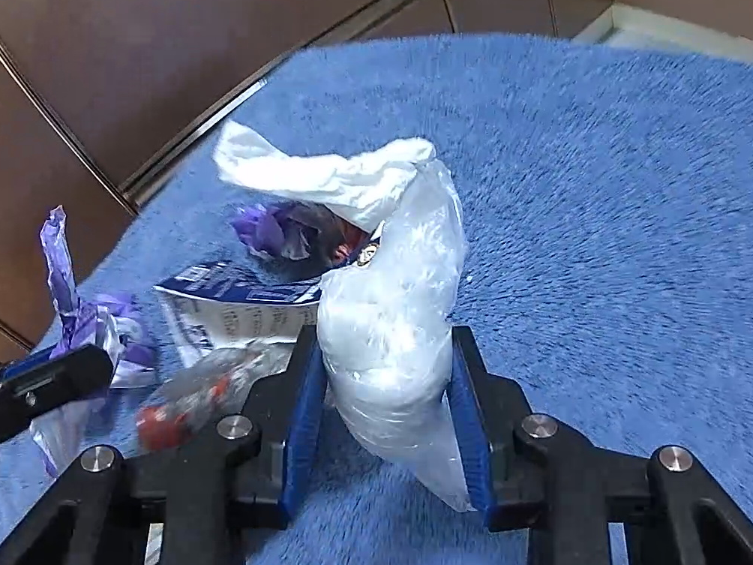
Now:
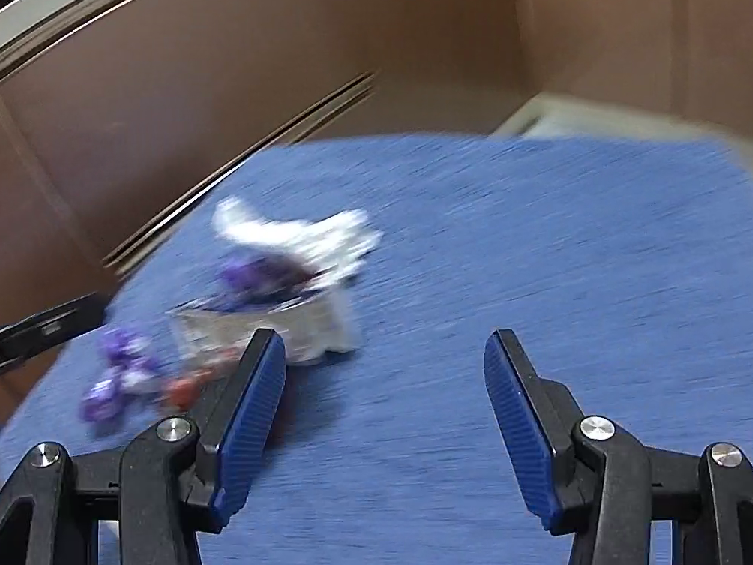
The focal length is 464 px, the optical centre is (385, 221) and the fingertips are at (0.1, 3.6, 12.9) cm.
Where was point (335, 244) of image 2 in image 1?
[391, 189]
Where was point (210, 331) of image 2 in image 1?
[205, 319]
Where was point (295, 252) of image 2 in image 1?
[336, 200]
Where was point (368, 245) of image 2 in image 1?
[437, 191]
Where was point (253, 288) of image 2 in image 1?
[276, 250]
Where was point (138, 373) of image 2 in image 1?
[125, 364]
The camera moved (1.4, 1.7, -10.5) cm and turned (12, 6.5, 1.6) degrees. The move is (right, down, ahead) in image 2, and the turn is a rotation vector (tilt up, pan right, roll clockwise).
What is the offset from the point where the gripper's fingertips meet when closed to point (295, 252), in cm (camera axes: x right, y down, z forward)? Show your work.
In image 1: (336, 200)
Lens distortion: small
With the camera's turn undone = (336, 200) rotated by (-12, -6.5, -1.6) degrees = (282, 301)
Disparity in y = 301 − 252 = 49 px
Pixels from centre = 301 − 221 = 80 px
Depth = (focal length × move down − pixels from centre × move ahead) ÷ disparity = (464 × 1.7 − 80 × (-10.5)) ÷ 49 = (788.8 − (-840)) ÷ 49 = 1628.8 ÷ 49 = 33.2 cm
Right of the camera = (x − centre x) × depth ÷ focal length = (295 − 385) × 33.2 ÷ 464 = -6.4 cm
Down from the camera = (y − centre y) × depth ÷ focal length = (252 − 221) × 33.2 ÷ 464 = 2.2 cm
From the fingertips = (right, down, depth) − fingertips = (-6.4, 2.2, 33.2) − (0.1, 3.6, 12.9) = (-6.5, -1.4, 20.3) cm
If I closed now, would that point be between the fingertips? no
